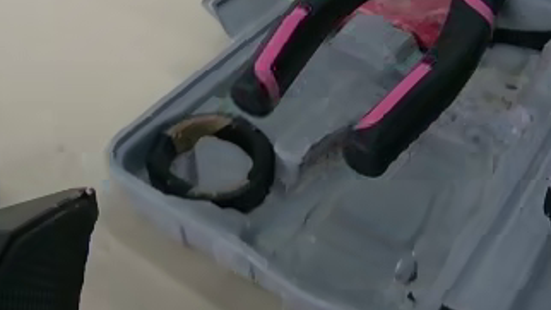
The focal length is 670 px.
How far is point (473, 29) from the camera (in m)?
0.193
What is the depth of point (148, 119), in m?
0.242
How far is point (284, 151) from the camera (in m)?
0.241
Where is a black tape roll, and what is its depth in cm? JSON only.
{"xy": [177, 139], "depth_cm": 24.3}
